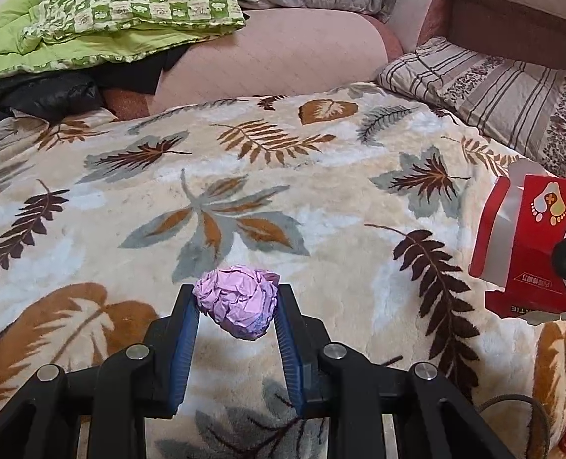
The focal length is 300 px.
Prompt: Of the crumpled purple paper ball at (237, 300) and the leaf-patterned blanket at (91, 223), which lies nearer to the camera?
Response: Going with the crumpled purple paper ball.

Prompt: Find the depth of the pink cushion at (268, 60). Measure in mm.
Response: 577 mm or so.

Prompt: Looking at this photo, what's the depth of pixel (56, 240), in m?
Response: The camera is 0.219 m from pixel (56, 240).

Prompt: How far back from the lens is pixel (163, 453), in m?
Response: That's 0.108 m.

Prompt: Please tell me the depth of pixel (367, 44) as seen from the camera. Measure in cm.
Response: Roughly 65.5 cm from the viewpoint.

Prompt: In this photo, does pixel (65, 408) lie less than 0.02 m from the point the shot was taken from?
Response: no

